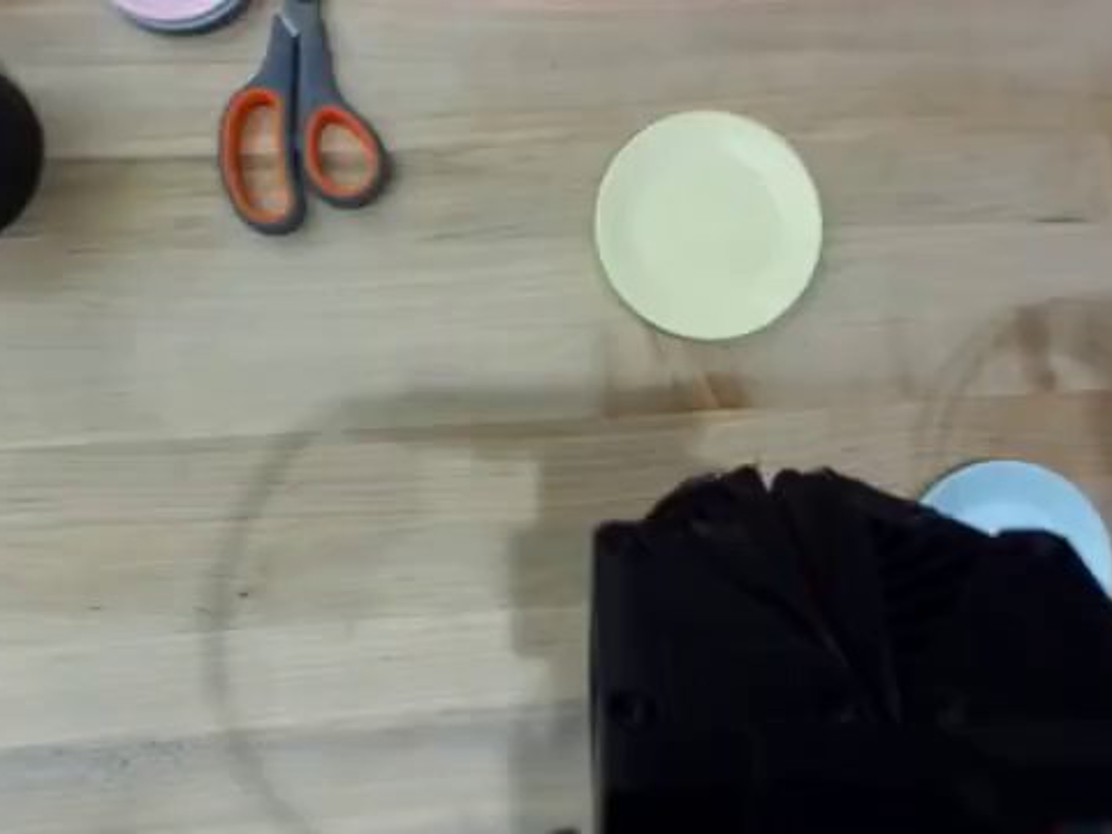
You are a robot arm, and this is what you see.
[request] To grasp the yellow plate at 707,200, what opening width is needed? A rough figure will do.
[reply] About 0.11 m.
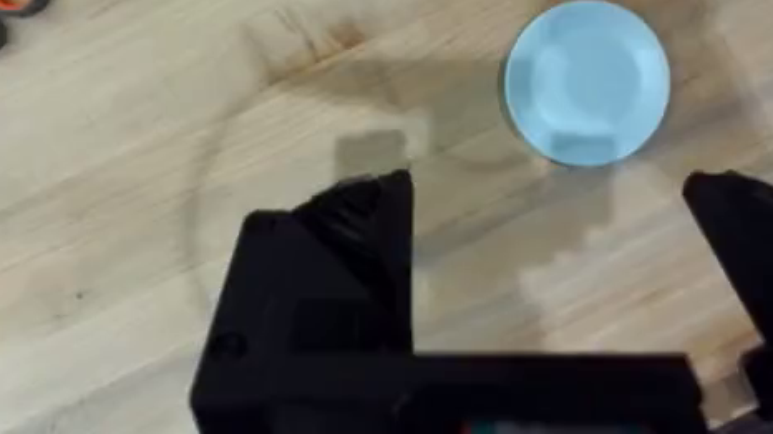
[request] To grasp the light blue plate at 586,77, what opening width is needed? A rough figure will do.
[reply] About 0.12 m.
